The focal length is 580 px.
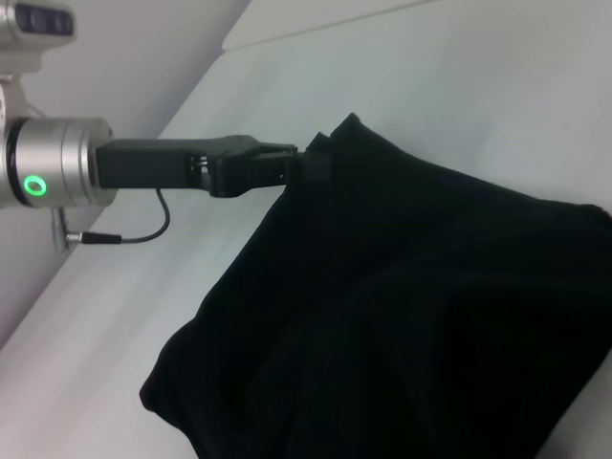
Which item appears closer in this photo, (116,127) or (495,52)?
(495,52)

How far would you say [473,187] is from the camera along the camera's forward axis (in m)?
0.33

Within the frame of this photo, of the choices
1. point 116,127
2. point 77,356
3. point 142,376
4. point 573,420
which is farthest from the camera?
point 116,127

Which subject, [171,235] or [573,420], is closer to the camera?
[573,420]

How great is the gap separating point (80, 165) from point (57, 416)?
284 millimetres

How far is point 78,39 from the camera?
0.76 metres

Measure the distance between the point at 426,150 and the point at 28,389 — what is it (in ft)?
1.53

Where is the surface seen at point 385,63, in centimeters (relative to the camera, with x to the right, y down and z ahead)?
(6.3, -14.3, 49.4)

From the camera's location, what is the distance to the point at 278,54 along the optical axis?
2.186 ft

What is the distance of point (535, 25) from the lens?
15.35 inches

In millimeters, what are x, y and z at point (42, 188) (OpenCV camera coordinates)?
(-158, -25, 344)

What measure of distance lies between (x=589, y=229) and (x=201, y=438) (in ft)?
0.82

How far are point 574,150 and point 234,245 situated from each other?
27.4 cm

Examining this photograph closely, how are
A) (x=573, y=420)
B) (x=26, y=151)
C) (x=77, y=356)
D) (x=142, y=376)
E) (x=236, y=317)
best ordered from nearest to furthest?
1. (x=573, y=420)
2. (x=26, y=151)
3. (x=236, y=317)
4. (x=142, y=376)
5. (x=77, y=356)

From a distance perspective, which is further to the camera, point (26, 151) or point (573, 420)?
point (26, 151)

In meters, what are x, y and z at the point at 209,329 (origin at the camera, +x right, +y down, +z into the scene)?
(-0.071, 0.068, 0.405)

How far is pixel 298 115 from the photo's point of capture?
546 mm

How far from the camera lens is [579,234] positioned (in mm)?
266

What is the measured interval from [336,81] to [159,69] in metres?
0.39

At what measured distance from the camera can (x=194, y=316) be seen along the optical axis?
44.0cm

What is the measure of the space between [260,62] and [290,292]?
39.3cm

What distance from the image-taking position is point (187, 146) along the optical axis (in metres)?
0.35

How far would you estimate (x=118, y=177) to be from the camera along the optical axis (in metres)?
0.34
